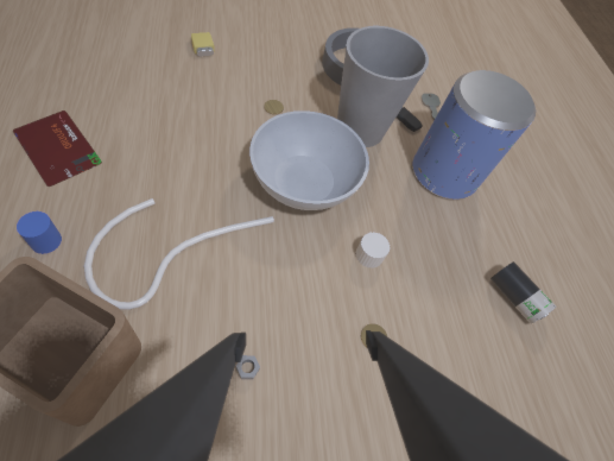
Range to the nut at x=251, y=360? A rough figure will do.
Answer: 0.33m
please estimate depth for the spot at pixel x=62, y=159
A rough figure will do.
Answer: 0.41m
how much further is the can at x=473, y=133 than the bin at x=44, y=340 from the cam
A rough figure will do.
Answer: 0.05m
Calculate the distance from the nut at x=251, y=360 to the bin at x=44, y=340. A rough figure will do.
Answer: 0.16m
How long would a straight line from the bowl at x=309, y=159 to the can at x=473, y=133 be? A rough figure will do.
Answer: 0.16m
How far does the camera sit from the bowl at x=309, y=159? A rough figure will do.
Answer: 0.45m
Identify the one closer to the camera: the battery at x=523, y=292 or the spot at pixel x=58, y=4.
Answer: the battery at x=523, y=292
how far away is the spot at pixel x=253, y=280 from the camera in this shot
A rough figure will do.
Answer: 0.37m
